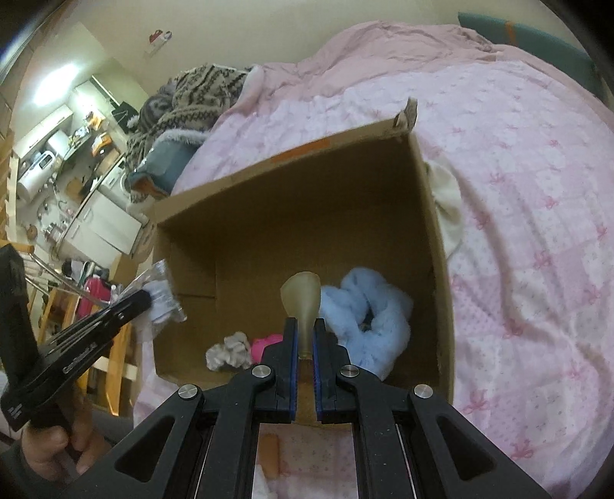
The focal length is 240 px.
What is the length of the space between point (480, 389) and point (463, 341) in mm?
51

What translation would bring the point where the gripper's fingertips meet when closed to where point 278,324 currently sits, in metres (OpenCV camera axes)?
(-0.031, 0.028, 0.130)

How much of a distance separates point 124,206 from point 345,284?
294.4 cm

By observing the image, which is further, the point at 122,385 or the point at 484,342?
the point at 122,385

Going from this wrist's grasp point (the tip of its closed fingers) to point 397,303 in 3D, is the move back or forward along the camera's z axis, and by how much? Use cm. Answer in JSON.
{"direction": "forward", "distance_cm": 3.4}

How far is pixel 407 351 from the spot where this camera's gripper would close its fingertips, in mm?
117

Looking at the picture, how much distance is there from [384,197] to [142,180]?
550mm

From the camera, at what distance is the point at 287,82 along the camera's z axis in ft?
2.928

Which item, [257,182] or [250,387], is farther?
[257,182]

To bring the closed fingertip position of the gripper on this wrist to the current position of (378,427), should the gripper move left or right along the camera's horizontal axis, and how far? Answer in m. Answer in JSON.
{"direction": "right", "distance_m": 0.018}

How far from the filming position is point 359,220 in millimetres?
233

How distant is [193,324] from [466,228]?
35.4cm

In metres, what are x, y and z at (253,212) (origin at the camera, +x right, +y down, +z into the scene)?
(-0.054, -0.056, 0.237)

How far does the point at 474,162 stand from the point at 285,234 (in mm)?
287

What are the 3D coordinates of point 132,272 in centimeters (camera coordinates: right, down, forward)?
(-163.5, 5.9, 181.4)

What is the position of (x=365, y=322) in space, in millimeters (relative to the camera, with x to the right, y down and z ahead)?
(48, 45, 181)

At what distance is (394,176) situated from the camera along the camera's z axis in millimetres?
172

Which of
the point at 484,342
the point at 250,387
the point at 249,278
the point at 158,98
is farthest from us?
the point at 158,98

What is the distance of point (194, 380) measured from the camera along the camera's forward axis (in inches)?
8.01

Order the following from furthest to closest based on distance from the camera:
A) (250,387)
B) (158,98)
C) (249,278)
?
1. (158,98)
2. (249,278)
3. (250,387)

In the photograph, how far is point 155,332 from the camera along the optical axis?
0.602ft

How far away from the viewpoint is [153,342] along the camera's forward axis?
215 mm

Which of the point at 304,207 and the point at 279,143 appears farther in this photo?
the point at 279,143

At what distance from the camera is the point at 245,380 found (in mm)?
71

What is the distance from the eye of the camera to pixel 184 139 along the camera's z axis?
0.557 m

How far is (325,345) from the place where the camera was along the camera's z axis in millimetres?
93

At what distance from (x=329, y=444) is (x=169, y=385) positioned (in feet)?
0.896
